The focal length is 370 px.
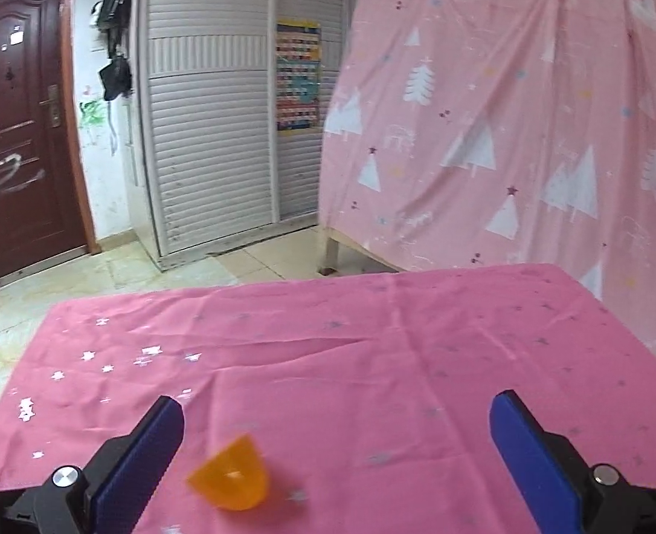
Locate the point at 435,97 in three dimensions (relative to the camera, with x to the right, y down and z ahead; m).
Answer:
(0.392, -0.633, 1.236)

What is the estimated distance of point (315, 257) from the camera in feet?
6.826

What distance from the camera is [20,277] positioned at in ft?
6.034

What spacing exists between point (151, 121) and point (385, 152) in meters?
1.130

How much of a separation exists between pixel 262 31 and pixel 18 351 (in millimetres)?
2044

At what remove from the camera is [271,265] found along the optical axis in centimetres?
199.2

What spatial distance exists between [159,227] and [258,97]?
34.98 inches

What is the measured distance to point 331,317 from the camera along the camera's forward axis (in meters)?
0.310

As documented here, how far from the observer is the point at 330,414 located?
219mm

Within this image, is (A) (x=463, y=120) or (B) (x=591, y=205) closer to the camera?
(B) (x=591, y=205)

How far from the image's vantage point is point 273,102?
1.955m

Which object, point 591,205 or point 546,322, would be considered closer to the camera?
point 546,322

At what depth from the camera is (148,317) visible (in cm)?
30.1

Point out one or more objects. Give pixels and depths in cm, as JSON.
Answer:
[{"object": "table", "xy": [452, 366], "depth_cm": 25.9}, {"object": "small orange cup", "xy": [231, 477], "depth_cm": 15.0}]

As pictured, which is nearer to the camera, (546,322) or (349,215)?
(546,322)

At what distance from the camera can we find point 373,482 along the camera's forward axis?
6.86 inches

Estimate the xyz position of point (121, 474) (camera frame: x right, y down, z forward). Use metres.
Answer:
(-0.049, 0.048, 0.067)

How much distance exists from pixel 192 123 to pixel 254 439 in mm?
1856
